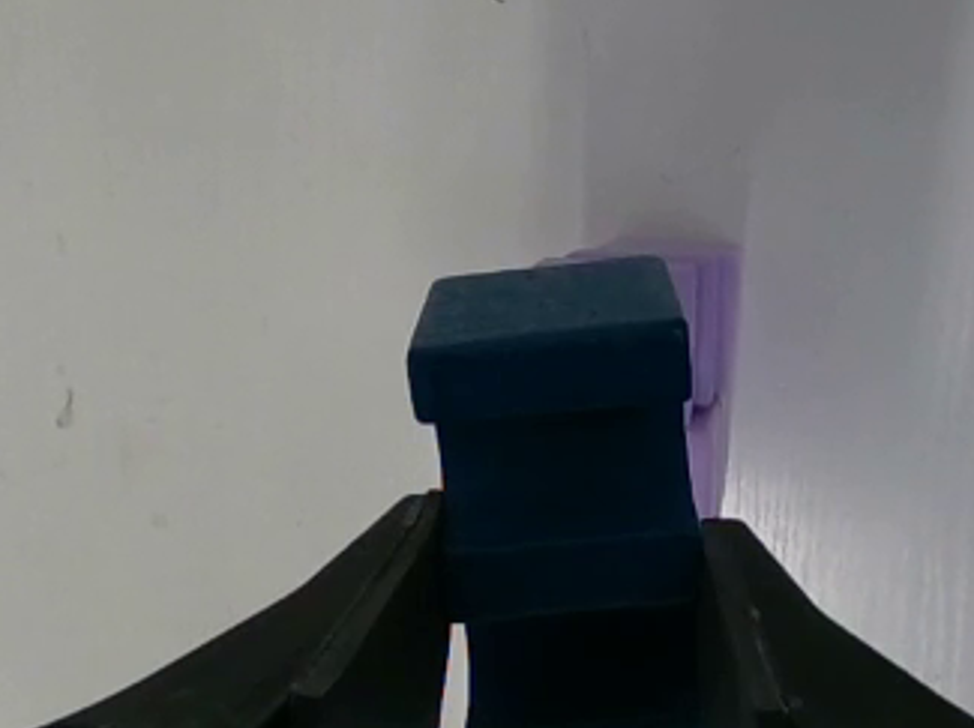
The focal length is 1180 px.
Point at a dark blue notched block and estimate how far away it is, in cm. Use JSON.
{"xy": [549, 337], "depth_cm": 12.6}
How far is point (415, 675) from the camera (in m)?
0.121
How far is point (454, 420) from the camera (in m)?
0.129
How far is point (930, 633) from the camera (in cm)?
28.3
